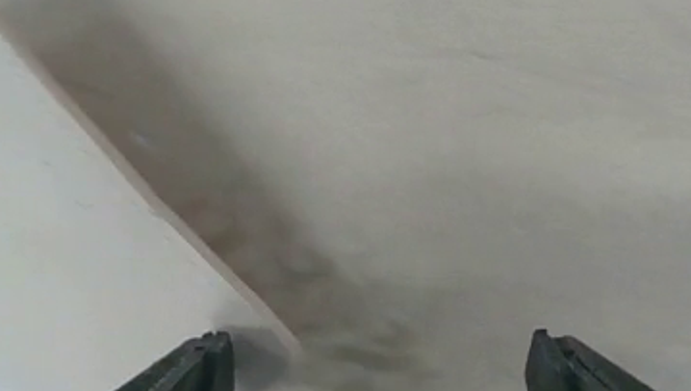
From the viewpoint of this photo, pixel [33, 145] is 6.2 inches away.
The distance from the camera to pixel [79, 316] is 6.5 inches.
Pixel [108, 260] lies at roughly 6.3 inches from the camera.
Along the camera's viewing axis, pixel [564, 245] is 7.0 inches out.
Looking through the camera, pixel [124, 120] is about 7.2 inches away.
